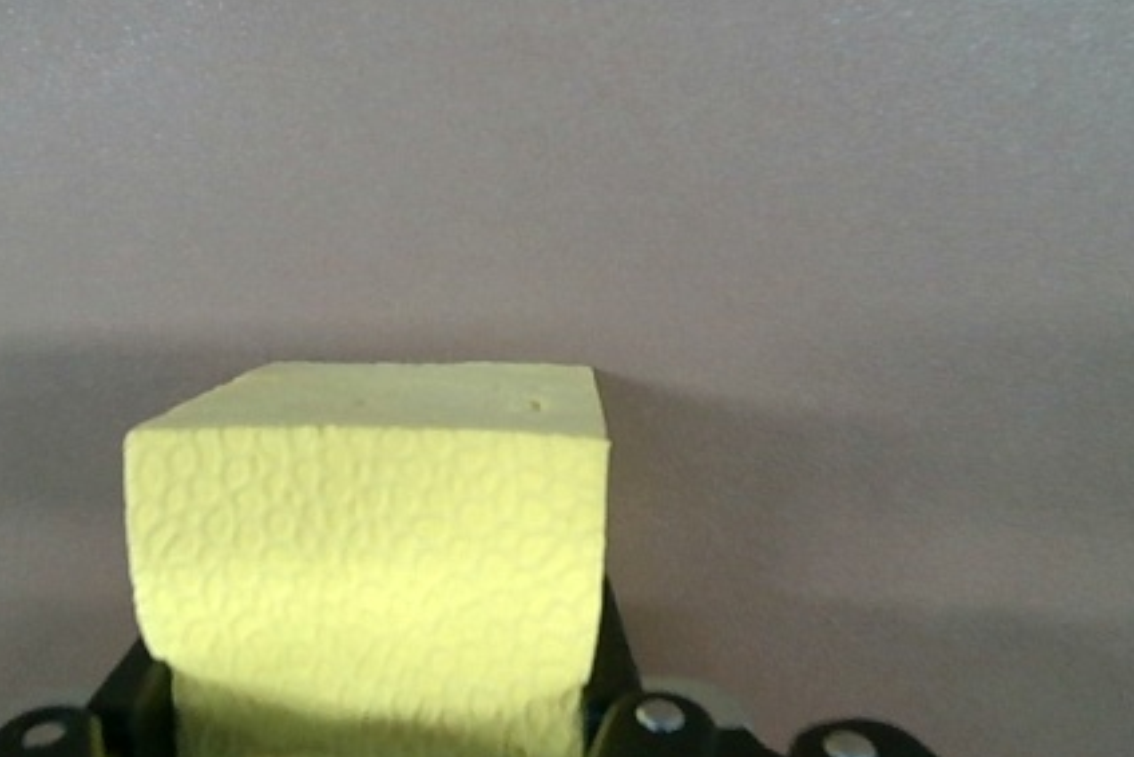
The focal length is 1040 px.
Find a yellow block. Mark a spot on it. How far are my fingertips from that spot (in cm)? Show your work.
Where the fingertips would meet: at (392, 619), depth ≈ 16.4 cm
Yellow block: at (367, 538), depth ≈ 11.8 cm
Ahead = object depth - fingertip depth = 11.8 - 16.4 = -4.6 cm
Right of the fingertips ≈ 0.0 cm
Down from the fingertips ≈ -2.6 cm
Total distance = sqrt(ahead^2 + right^2 + down^2) = sqrt((-4.6)^2 + 0.0^2 + (-2.6)^2) = 5.3 cm
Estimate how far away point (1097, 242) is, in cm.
16.4
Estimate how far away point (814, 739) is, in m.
0.108
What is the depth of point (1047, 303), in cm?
16.6
